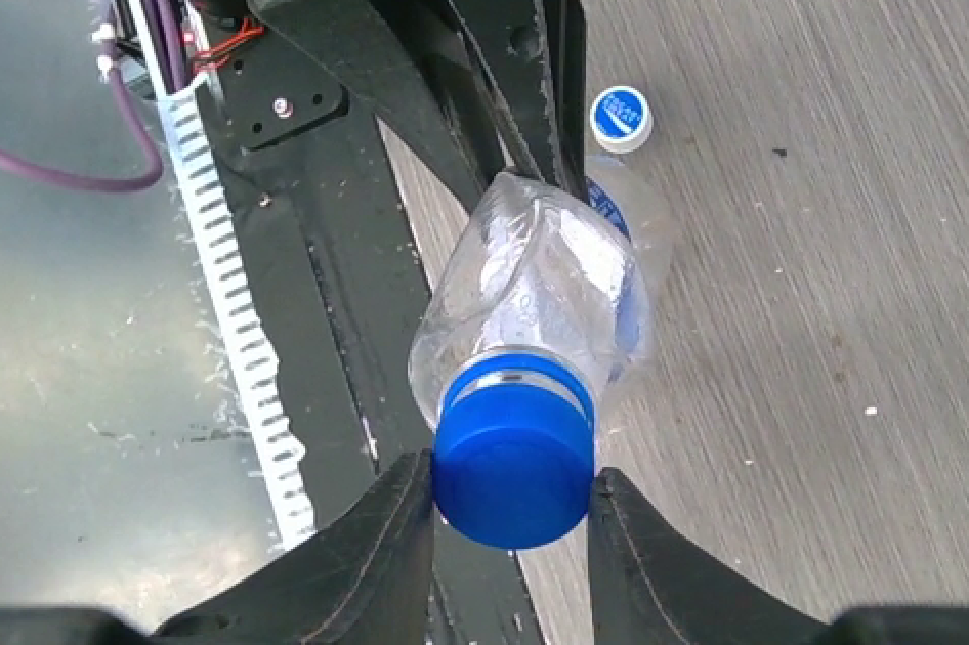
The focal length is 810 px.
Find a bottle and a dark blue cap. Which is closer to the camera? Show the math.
Bottle: pixel (537, 326), depth ~ 17.4 cm
Dark blue cap: pixel (515, 439), depth ~ 13.5 cm
Comparison: 13.5 < 17.4
Closer: dark blue cap
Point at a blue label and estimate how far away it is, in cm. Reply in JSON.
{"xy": [619, 113], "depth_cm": 39.9}
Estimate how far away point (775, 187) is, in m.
0.394
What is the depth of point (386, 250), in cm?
44.2
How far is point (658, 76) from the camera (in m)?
0.409
